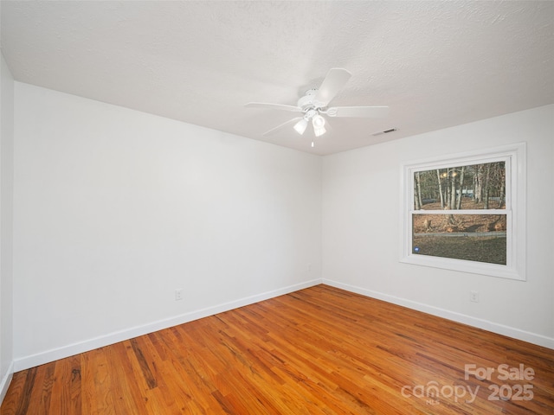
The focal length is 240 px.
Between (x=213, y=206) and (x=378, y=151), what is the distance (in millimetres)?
2672

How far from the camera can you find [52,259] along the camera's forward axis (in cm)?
215

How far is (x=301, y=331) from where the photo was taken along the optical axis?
2725 millimetres

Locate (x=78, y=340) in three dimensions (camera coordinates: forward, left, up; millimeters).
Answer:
(2266, 1894, -1267)

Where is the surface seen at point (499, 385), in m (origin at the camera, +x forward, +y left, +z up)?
(1.89, -1.76, -1.41)

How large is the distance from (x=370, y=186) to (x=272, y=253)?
1.93m

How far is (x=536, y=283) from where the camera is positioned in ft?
8.09

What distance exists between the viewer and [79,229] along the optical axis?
2277mm

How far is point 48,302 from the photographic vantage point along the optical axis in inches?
84.4

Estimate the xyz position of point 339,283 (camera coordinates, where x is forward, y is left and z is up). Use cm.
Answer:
(425, -112, -135)

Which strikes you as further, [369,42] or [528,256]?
[528,256]

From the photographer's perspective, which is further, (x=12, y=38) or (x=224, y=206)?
(x=224, y=206)

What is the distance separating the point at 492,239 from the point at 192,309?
375cm

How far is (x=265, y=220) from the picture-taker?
3740 mm

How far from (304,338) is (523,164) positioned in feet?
9.83

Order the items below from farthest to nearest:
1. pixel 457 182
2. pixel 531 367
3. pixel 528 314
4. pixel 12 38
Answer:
1. pixel 457 182
2. pixel 528 314
3. pixel 531 367
4. pixel 12 38

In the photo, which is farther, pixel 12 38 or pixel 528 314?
pixel 528 314

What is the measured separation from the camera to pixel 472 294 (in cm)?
287

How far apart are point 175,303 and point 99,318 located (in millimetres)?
737

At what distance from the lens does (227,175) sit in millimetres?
3328

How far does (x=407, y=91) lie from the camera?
2133 mm

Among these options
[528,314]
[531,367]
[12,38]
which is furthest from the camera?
[528,314]

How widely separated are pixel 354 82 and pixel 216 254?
2.55 m
